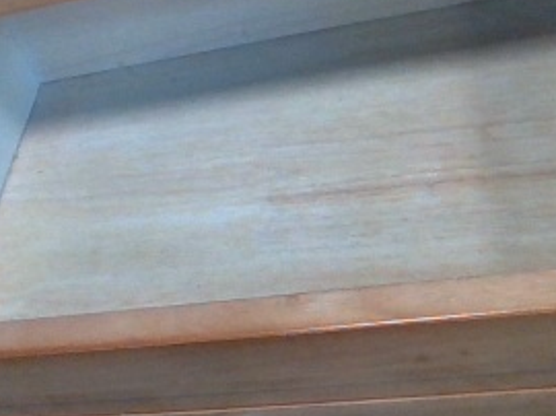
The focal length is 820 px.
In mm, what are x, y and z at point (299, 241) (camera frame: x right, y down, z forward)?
(10, 16, 388)

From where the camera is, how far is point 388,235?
0.378m

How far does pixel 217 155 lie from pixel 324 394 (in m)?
0.212

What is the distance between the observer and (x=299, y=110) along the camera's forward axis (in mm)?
448

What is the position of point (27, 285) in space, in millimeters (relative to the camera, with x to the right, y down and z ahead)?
(-127, 39, 407)

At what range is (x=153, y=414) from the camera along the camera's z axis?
0.269 metres

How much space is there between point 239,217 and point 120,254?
0.207ft

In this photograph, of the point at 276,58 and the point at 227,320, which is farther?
the point at 276,58

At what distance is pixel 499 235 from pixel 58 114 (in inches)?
10.86

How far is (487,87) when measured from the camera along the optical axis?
42.5 cm

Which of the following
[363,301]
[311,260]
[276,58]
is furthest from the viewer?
[276,58]

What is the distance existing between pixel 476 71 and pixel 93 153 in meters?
0.214

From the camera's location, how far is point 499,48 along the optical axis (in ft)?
1.452

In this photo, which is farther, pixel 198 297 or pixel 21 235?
pixel 21 235

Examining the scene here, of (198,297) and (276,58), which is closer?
(198,297)

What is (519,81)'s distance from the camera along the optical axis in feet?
1.386

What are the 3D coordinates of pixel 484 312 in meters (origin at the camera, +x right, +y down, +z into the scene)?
(0.054, 0.027, 0.219)

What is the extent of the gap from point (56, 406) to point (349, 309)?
0.356ft

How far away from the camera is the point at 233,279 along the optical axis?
382 mm

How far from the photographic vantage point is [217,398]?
0.258 meters

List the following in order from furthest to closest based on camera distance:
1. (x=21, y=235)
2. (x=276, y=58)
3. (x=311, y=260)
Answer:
(x=276, y=58) > (x=21, y=235) > (x=311, y=260)

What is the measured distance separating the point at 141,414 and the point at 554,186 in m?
0.212

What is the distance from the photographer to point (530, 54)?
0.433m
